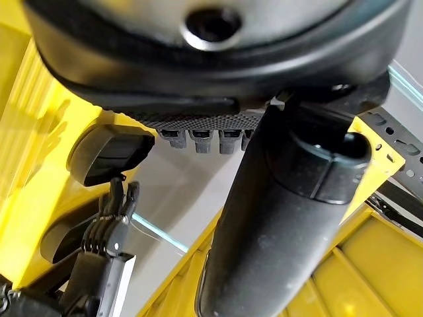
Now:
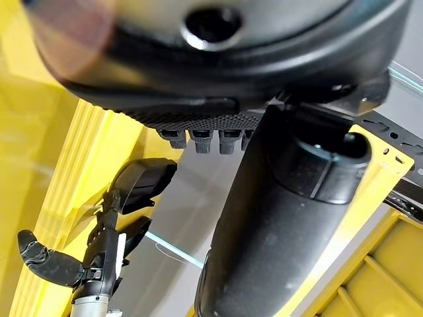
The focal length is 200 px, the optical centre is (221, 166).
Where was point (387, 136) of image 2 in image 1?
[383, 130]
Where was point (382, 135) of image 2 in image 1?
[377, 129]
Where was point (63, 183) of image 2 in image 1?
[10, 144]
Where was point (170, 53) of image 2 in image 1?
on the gripper
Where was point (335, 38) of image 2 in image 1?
on the gripper
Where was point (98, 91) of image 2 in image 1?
on the gripper
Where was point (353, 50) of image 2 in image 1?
on the gripper
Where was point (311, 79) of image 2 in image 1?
on the gripper
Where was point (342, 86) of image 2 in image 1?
on the gripper
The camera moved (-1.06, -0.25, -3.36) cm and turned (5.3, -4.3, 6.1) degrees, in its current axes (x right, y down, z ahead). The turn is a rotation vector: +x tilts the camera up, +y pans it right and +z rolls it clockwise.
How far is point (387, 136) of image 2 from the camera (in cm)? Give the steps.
In image 1: (383, 130)
Lens distortion: small
With the camera's turn undone = (383, 130) rotated by (-5.3, 4.3, -6.1) degrees = (402, 129)
Disparity in x = 402 - 387 = 15 px
Pixels from centre = 402 - 221 = 181 px
Depth = (focal length × move right - pixels from centre × move ahead) / disparity = (200 × (-1.06) - 181 × (-3.36)) / 15 = (-212 - (-608.16)) / 15 = 396.16 / 15 = 26.4 cm
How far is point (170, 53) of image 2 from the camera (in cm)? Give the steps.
In image 1: it moves with the camera, so can't triangulate
Depth ≈ 4.3 cm
